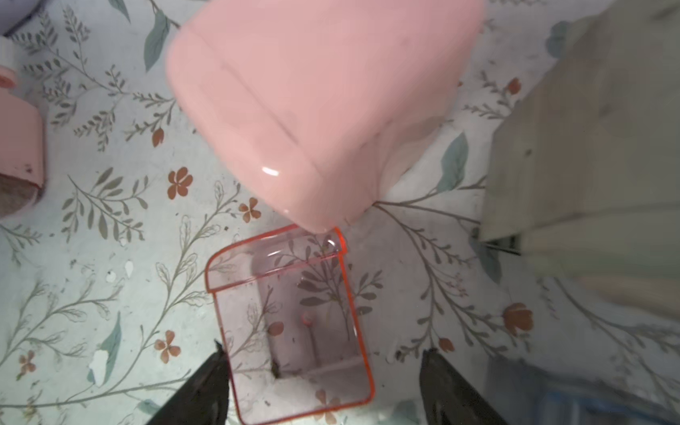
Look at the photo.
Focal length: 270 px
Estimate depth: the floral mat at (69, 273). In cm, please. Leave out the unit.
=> 14.4
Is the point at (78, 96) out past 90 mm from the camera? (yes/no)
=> Yes
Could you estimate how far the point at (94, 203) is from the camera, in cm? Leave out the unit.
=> 15.0
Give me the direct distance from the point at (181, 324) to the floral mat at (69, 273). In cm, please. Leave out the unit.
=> 7.7
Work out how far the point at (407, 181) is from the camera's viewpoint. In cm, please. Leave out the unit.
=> 13.1
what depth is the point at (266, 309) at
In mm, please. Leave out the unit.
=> 128
